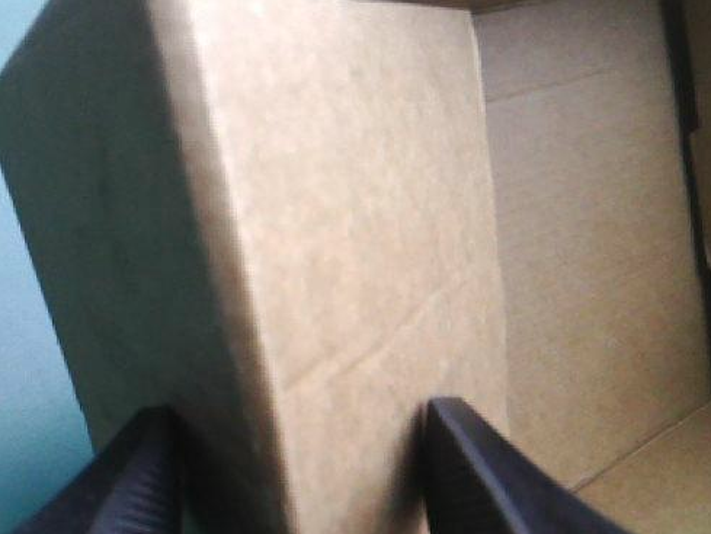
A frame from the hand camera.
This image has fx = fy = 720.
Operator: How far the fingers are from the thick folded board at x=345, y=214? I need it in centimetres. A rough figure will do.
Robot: 4 cm
